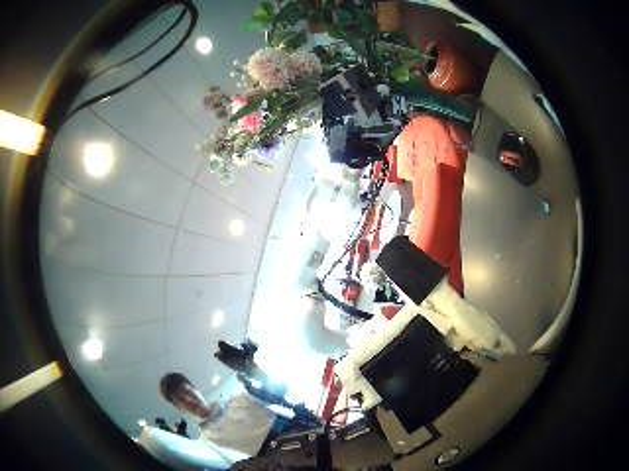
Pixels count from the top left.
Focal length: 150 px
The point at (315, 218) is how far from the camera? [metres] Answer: approximately 0.396 metres
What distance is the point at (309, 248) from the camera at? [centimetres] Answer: approximately 38.9 centimetres
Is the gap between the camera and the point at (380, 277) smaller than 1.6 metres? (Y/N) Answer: Y
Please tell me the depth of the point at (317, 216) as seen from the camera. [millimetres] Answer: approximately 396 millimetres
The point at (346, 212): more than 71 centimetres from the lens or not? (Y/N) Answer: N
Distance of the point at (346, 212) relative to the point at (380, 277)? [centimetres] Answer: approximately 112.0 centimetres
